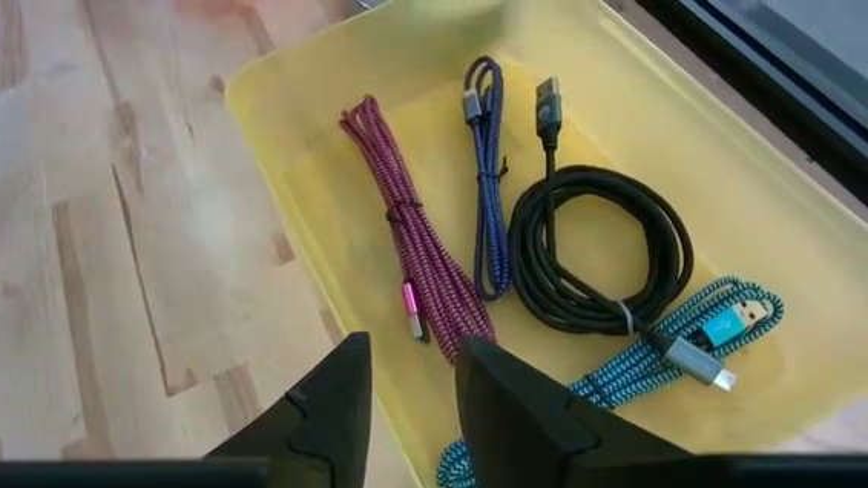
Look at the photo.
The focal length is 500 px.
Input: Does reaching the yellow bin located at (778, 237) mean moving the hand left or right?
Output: right
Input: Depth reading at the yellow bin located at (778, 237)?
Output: 24.0 centimetres
